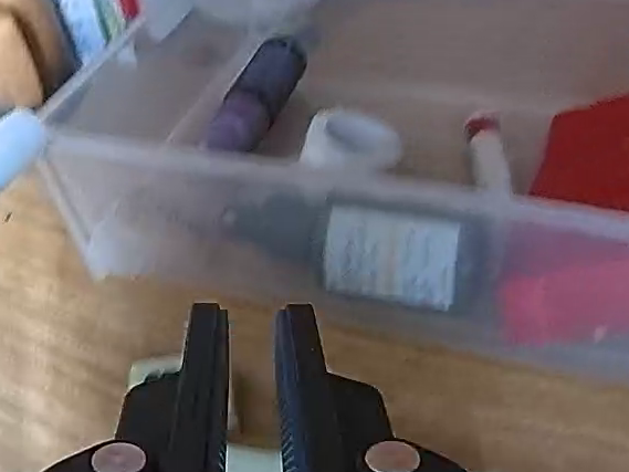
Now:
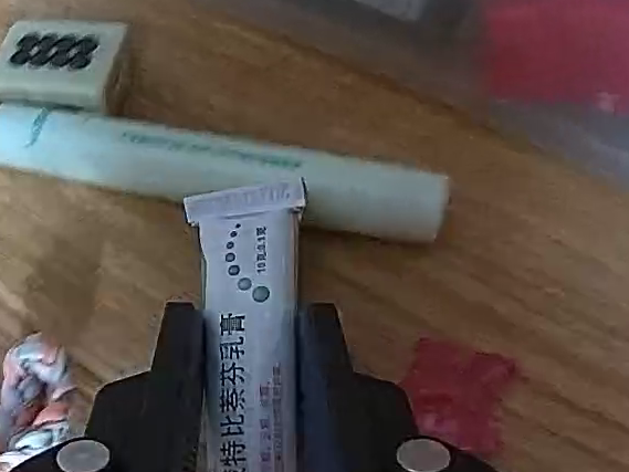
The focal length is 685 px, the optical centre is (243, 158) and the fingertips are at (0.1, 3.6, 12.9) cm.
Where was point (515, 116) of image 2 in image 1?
[535, 354]
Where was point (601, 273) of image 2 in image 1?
[618, 451]
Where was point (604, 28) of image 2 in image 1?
[588, 285]
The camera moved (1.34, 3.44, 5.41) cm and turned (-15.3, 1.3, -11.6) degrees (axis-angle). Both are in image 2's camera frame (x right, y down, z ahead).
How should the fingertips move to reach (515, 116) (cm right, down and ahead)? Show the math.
In image 1: (535, 354)
Lens distortion: too large to triangulate
Estimated depth: about 15.7 cm
Right of the camera: about 6.6 cm
Down from the camera: about -1.0 cm
Offset = (right, down, depth) - fingertips = (6.6, -1.0, 15.7) - (0.1, 3.6, 12.9) = (6.5, -4.6, 2.8) cm
If I closed now, would that point be between the fingertips? no
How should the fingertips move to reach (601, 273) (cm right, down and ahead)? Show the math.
In image 1: (618, 451)
Lens distortion: too large to triangulate
Estimated depth: about 13.7 cm
Right of the camera: about 8.0 cm
Down from the camera: about 2.6 cm
Offset = (right, down, depth) - fingertips = (8.0, 2.6, 13.7) - (0.1, 3.6, 12.9) = (7.9, -1.0, 0.8) cm
If I closed now, would that point be between the fingertips? no
